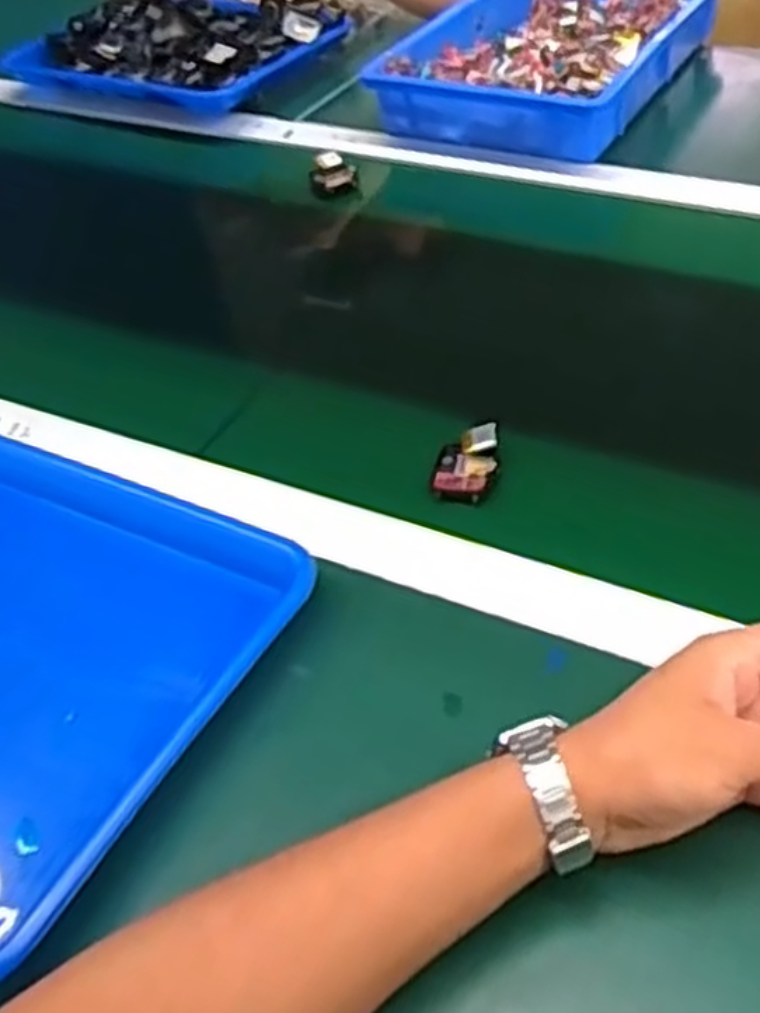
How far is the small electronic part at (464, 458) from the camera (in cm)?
63.1
